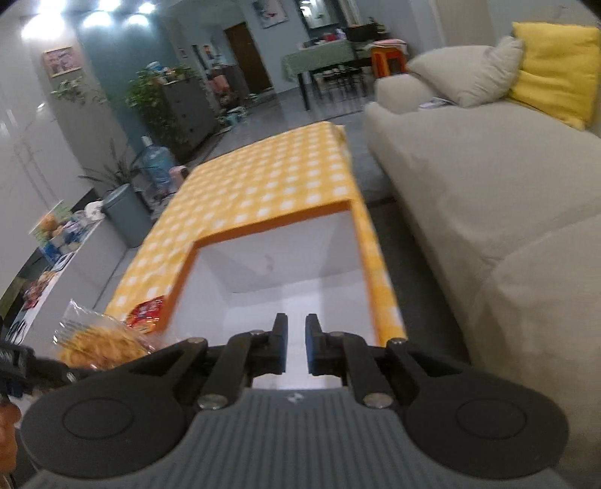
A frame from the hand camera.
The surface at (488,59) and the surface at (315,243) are 39 inches apart.
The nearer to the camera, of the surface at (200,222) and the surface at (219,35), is the surface at (200,222).
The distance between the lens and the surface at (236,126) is 147 inches.
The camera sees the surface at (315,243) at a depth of 14 inches.
